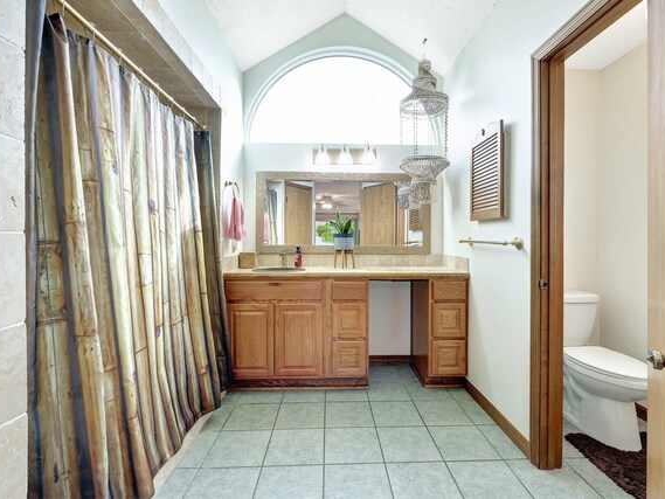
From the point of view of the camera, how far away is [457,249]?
8.81 feet

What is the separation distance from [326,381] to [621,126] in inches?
108

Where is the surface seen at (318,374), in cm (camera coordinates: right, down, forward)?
(-10, 91, 244)

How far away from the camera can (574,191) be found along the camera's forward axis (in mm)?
2427

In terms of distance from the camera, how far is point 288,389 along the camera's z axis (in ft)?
8.17

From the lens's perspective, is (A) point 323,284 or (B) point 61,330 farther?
(A) point 323,284

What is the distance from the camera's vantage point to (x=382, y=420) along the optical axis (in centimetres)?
206

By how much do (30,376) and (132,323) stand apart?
0.40m

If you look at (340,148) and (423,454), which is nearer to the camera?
(423,454)

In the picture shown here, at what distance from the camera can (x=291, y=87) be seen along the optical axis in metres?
3.08

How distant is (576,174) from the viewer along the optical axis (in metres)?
2.42

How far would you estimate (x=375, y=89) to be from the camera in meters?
3.07

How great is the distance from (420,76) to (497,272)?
1484mm

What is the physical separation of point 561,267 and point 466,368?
1.18 meters

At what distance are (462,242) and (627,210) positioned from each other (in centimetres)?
111

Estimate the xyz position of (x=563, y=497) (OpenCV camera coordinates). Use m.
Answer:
(1.00, 1.07, 1.41)

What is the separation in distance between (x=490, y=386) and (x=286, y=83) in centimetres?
294

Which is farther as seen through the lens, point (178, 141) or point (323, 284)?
point (323, 284)

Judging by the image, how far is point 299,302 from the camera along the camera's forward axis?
8.00 ft

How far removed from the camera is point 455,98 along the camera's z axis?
266 cm

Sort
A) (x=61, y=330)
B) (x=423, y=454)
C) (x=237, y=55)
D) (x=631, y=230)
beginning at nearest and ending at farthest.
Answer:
(x=61, y=330) < (x=423, y=454) < (x=631, y=230) < (x=237, y=55)

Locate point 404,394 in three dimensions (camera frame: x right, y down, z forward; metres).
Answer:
(0.53, 1.05, 2.42)

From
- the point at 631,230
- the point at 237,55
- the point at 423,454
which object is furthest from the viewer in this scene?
the point at 237,55
